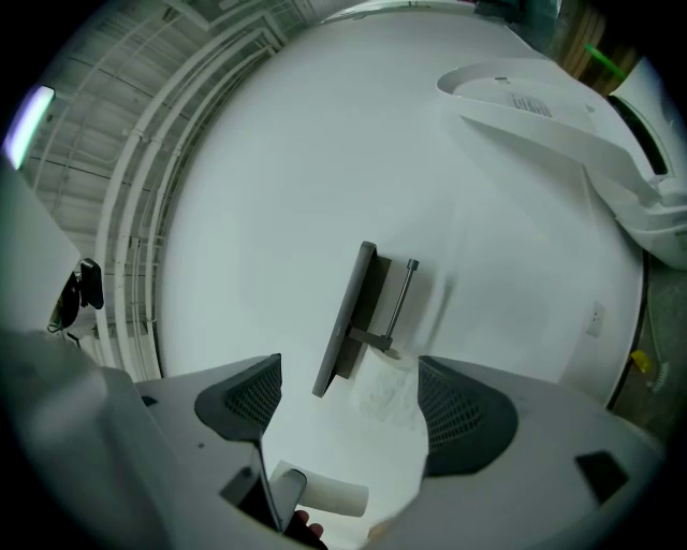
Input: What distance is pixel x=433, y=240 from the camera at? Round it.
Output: approximately 31 cm
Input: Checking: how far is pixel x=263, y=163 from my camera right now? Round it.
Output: approximately 49 cm
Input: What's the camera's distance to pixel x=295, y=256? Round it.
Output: approximately 41 cm
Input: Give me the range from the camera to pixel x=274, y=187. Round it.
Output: approximately 46 cm
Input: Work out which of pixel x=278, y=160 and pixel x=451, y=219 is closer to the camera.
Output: pixel x=451, y=219
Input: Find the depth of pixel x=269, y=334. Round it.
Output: approximately 44 cm
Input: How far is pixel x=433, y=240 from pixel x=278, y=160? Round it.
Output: approximately 55 cm
